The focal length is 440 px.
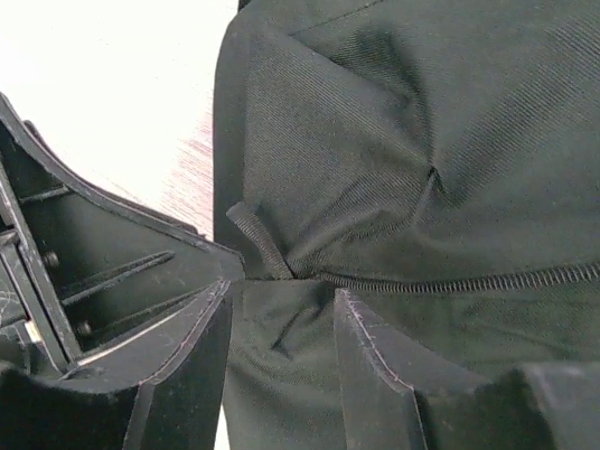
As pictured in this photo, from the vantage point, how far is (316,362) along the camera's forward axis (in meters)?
0.22

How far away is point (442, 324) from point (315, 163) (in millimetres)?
101

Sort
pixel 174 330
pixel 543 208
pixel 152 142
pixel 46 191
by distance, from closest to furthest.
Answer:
pixel 174 330 → pixel 46 191 → pixel 543 208 → pixel 152 142

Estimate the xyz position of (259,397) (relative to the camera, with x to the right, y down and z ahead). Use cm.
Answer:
(-2.4, 10.1, 25.1)

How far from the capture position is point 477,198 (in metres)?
0.19

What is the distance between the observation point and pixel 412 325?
0.19m

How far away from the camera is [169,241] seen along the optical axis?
0.603ft

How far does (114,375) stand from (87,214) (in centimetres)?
11.3

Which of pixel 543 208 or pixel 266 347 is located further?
pixel 266 347

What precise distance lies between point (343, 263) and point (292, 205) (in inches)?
1.71

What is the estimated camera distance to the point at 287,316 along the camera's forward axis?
0.22 metres

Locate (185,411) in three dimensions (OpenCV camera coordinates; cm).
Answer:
(-2.2, 3.6, 8.3)

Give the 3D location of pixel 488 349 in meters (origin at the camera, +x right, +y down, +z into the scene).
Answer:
(0.077, 0.051, 0.177)

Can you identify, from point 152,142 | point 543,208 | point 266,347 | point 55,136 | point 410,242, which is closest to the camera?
point 543,208

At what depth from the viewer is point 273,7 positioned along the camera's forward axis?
262mm

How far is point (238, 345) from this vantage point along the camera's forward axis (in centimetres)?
25.5

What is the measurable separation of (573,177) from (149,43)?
380 mm

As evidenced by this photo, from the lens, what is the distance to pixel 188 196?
364mm

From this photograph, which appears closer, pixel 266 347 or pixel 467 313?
pixel 467 313

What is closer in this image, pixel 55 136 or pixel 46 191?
pixel 46 191

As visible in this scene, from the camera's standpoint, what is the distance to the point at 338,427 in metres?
0.24

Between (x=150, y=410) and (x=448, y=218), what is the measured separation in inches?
6.43

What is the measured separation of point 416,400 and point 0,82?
63.0cm
